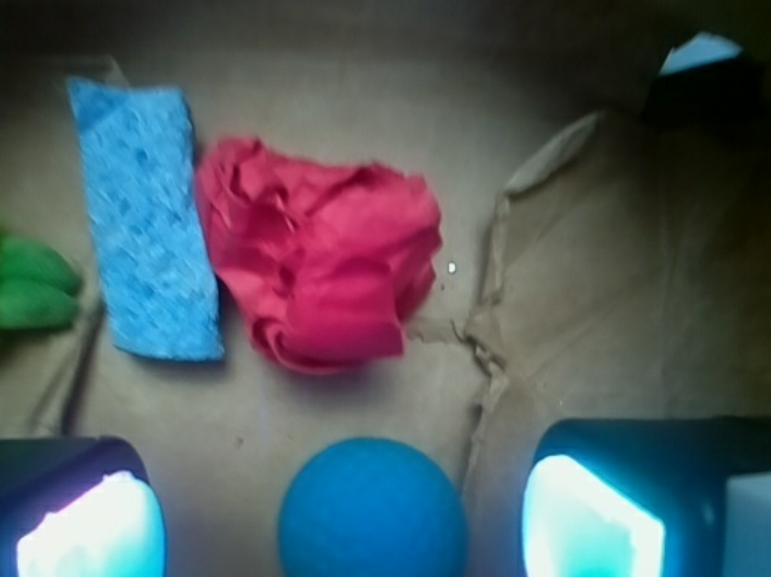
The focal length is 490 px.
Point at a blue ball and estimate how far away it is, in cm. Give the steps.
Position in the image: (374, 527)
Endpoints: (279, 539), (465, 539)
Apparent size = 465 − 279 = 186 px
Real size ≈ 3.7 cm
Distance from the camera = focal length × real size / apparent size = 490 × 3.7 / 186 = 9.7 cm
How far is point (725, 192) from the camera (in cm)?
11.8
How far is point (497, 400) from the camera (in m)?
0.123
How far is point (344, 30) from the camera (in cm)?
13.9
